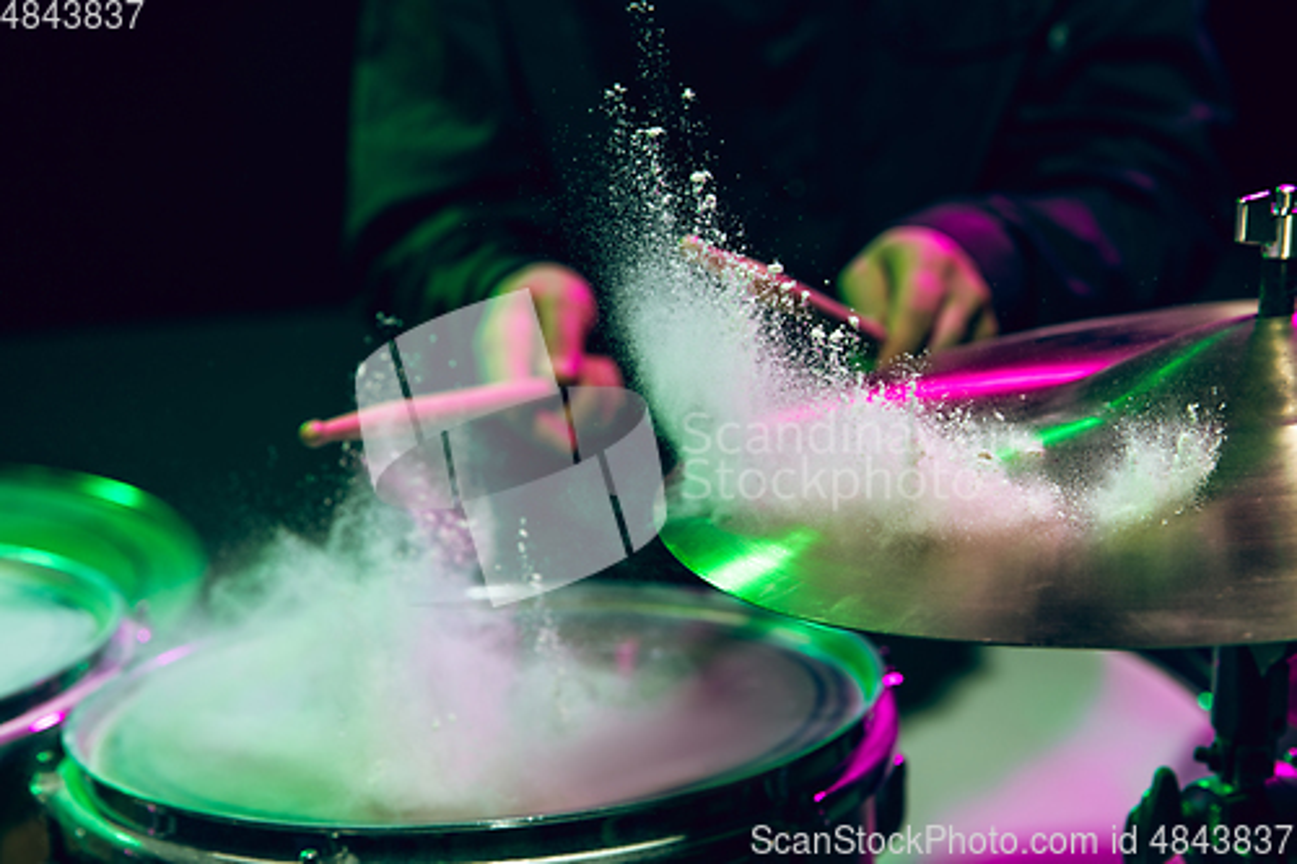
Find the true width of the drum stick at [426, 411]. (in inches) Tell me briefly.

It measures about 0.5 in.

Need depth of the drum at [514, 782] from the camera. (in inches) Tell me briefly.

Roughly 25.4 in from the viewpoint.

Quick question, how long is the drum at [514, 782]? (in inches) Tell me briefly.

16.5 in, roughly.

closest to cam between the drum stick at [426, 411] and the drum rim at [683, 797]? Tell me briefly.

Going with the drum rim.

Estimate the distance that separates the drum stick at [426, 411] and the drum at [514, 782]. (in inches) Tell me briefly.

Roughly 7.3 in.

How much length does the drum rim at [683, 797] have? (in inches) Tell me briefly.

My estimate is 14.4 in.

